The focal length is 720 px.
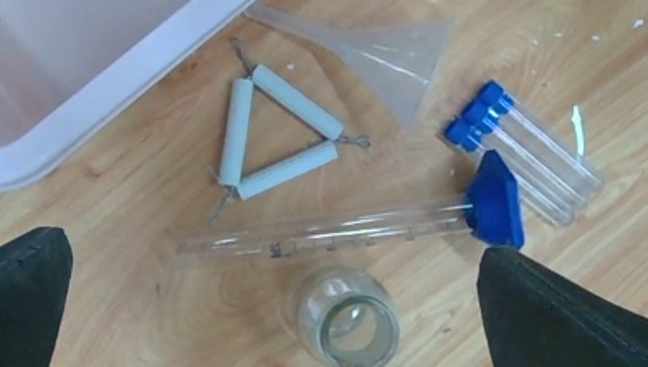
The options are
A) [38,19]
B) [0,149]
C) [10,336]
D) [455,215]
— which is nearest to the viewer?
[10,336]

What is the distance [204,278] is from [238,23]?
133 mm

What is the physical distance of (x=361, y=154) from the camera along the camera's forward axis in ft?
1.245

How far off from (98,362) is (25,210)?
86 millimetres

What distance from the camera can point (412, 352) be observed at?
387 millimetres

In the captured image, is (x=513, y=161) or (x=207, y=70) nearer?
(x=207, y=70)

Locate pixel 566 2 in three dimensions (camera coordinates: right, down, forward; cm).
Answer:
(13.1, -9.9, 39.4)

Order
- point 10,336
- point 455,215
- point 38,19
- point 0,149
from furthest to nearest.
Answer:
point 455,215 → point 38,19 → point 0,149 → point 10,336

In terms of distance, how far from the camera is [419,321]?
1.271ft

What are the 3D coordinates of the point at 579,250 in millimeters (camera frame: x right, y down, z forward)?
(138, 36, 400)

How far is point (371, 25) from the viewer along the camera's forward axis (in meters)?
0.377

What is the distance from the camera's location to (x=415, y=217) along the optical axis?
38.4cm

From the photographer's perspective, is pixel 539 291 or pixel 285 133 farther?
pixel 285 133

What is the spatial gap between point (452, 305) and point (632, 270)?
4.07 inches

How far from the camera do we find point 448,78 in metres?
0.385

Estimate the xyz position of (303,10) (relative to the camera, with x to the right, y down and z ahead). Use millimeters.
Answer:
(-11, -91, 372)

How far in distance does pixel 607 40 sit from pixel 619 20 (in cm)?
1.3

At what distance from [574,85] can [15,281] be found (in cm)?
34.4

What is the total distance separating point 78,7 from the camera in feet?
1.147

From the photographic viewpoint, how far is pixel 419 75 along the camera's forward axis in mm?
382

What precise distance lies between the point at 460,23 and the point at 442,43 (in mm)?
15

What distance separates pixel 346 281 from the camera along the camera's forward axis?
325 mm

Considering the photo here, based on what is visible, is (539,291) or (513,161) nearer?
(539,291)
